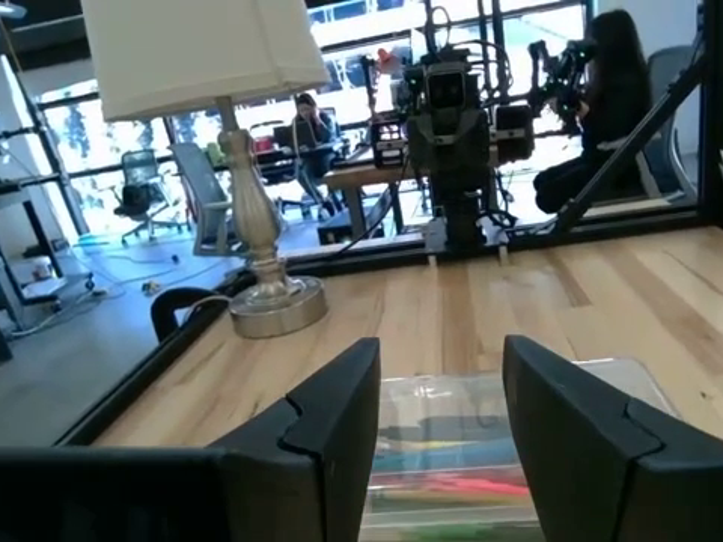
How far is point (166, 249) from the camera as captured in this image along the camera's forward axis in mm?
4220

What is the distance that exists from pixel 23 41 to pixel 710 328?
5178mm

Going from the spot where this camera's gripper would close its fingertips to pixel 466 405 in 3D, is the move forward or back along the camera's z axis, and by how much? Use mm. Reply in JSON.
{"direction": "forward", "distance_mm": 282}

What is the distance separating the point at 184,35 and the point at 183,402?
0.37 metres

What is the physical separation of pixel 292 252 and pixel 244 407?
1.356 feet

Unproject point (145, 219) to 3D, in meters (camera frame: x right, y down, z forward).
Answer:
(-1.826, -0.441, 4.290)

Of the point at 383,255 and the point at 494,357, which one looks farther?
the point at 383,255

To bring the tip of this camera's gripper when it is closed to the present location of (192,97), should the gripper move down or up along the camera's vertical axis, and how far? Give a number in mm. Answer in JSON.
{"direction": "up", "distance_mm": 197}

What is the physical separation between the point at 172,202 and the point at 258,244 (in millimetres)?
3954

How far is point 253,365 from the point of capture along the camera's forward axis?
54.2 cm

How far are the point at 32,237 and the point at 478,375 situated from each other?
433.7 centimetres

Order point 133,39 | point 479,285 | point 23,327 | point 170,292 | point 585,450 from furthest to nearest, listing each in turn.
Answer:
1. point 23,327
2. point 170,292
3. point 479,285
4. point 133,39
5. point 585,450

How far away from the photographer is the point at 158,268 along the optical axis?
157.02 inches

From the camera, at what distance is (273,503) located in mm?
44

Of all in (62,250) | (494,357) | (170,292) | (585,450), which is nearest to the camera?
(585,450)

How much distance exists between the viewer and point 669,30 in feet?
10.79

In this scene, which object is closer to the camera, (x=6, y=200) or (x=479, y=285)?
(x=479, y=285)

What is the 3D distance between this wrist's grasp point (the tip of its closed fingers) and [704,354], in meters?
0.39

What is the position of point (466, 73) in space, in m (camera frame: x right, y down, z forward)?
(0.122, -0.230, 0.559)

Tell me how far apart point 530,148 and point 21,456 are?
58.9 cm

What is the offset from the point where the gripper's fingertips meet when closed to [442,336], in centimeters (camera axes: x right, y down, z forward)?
(6.7, 4.9, 40.3)

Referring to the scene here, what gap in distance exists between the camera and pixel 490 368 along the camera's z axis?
1.427 feet

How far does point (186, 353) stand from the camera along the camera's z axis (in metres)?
0.60

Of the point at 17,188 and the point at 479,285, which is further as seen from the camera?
the point at 17,188

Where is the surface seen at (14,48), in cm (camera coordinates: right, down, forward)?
(-279.9, -179.8, 416.4)

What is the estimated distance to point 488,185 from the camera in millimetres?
711

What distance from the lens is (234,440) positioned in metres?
0.06
